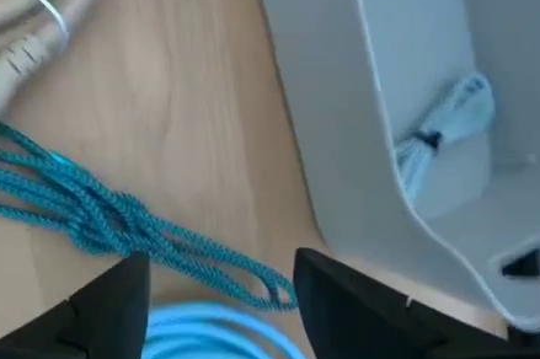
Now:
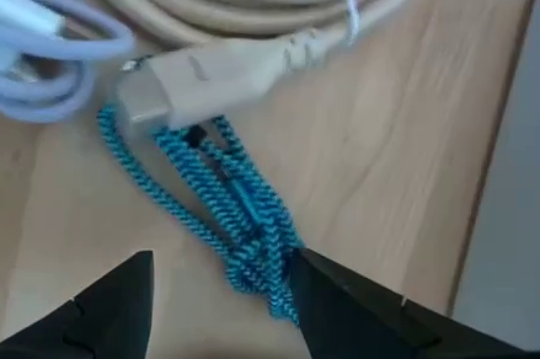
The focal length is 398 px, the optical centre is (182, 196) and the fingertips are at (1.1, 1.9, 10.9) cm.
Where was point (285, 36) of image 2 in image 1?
[5, 50]
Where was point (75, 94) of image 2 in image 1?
out of view
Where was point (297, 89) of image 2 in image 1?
[67, 73]
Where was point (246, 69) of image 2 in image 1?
out of view
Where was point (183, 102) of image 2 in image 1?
out of view
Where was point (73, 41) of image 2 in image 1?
out of view
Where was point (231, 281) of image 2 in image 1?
[78, 246]
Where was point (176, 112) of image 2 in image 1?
out of view
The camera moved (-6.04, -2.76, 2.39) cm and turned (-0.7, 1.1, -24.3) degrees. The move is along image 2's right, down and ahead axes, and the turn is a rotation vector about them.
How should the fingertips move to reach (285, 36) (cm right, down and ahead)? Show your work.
In image 1: (5, 50)
Lens distortion: small
Corrected for the turn = (5, 50) rotated by (0.7, -1.1, 24.3) degrees = (73, -19)
Shift in x = 73 - 285 = -212 px
Pixels from centre = 73 - 182 = -109 px
Depth = (focal length × move right - pixels from centre × move ahead) / shift = (398 × (-6.04) - (-109) × 2.39) / (-212) = (-2403.92 - (-260.51)) / (-212) = -2143.41 / (-212) = 10.1 cm
Right of the camera = (x - centre x) × depth / focal length = (285 - 182) × 10.1 / 398 = 2.6 cm
Down from the camera = (y - centre y) × depth / focal length = (36 - 196) × 10.1 / 398 = -4.1 cm
Offset = (right, down, depth) - fingertips = (2.6, -4.1, 10.1) - (1.1, 1.9, 10.9) = (1.5, -6.0, -0.8) cm
Between the fingers? no
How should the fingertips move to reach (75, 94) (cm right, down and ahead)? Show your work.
In image 1: out of view, so can't triangulate
Depth ≈ 9.3 cm
Right of the camera = (x - centre x) × depth / focal length = (75 - 182) × 9.3 / 398 = -2.5 cm
Down from the camera = (y - centre y) × depth / focal length = (94 - 196) × 9.3 / 398 = -2.4 cm
Offset = (right, down, depth) - fingertips = (-2.5, -2.4, 9.3) - (1.1, 1.9, 10.9) = (-3.6, -4.3, -1.6) cm
Between the fingers? no
